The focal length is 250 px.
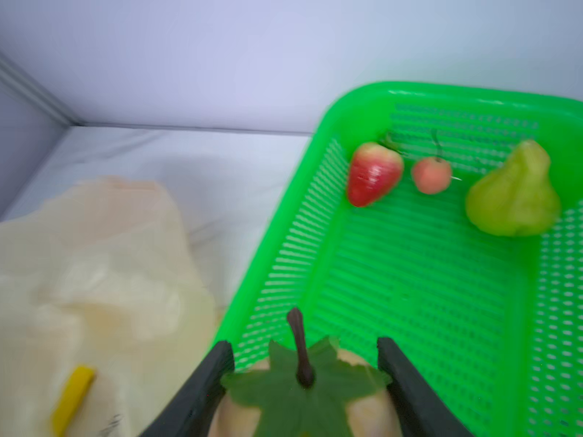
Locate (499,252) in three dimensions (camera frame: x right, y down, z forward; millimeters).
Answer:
(218, 33, 248)

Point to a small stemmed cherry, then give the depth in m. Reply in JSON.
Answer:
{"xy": [431, 176], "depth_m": 0.269}

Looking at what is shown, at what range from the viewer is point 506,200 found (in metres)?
0.214

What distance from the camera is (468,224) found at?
10.55 inches

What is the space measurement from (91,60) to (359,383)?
588 millimetres

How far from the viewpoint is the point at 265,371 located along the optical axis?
0.074 metres

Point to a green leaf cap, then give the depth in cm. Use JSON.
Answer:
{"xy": [304, 381], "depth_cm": 7.0}

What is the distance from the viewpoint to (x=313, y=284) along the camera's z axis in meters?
0.285

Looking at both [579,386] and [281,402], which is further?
[579,386]

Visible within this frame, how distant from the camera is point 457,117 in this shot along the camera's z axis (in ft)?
0.788

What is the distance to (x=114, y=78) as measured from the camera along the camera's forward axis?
44.8 cm

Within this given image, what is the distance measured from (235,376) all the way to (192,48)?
1.299 feet

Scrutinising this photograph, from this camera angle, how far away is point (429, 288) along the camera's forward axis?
255 mm

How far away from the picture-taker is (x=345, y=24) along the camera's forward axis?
257 millimetres

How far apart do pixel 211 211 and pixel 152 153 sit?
8.05 inches

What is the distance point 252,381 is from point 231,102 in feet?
1.359

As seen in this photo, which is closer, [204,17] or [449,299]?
[449,299]

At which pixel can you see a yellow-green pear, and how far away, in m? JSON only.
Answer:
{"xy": [513, 197], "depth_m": 0.210}

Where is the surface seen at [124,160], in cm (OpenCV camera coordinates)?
(-32.7, -10.7, 49.6)

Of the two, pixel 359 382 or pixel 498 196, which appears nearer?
pixel 359 382
